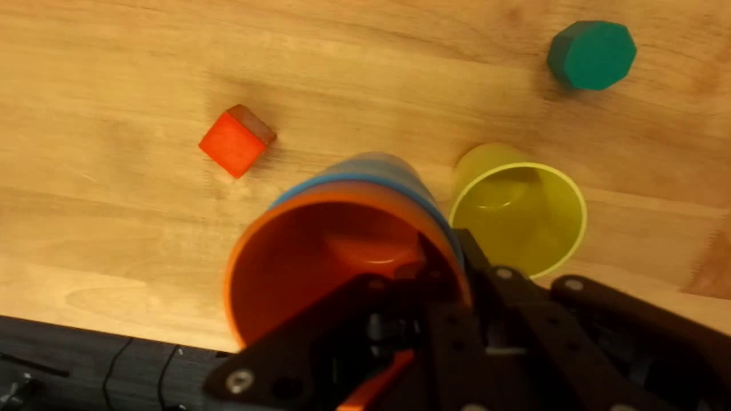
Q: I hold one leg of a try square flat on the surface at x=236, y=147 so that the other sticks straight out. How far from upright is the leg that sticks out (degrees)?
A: 1°
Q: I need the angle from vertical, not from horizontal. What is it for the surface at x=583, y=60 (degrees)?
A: 87°
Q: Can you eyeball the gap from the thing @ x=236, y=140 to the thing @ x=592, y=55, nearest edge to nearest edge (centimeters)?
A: 19.2 centimetres
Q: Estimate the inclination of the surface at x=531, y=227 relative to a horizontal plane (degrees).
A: 82°
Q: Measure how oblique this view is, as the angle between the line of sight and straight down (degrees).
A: 25°
